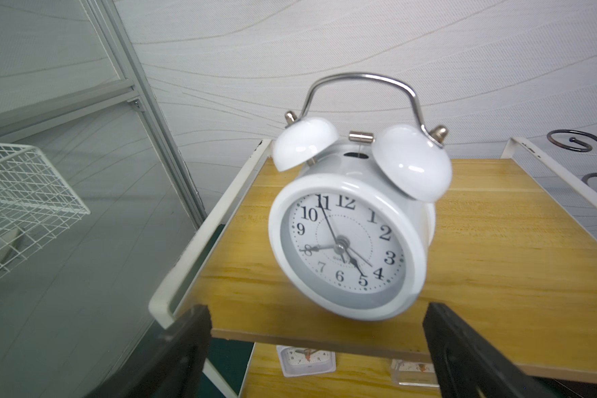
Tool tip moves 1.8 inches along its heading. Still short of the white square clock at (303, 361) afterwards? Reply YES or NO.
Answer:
YES
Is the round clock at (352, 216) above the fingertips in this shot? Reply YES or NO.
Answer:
YES
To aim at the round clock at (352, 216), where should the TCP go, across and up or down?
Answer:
right: 0.6 inches, up: 1.3 inches
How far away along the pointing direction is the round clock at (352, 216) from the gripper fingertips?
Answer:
0.8 inches
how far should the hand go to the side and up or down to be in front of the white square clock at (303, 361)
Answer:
left: 0.5 inches, down: 6.8 inches
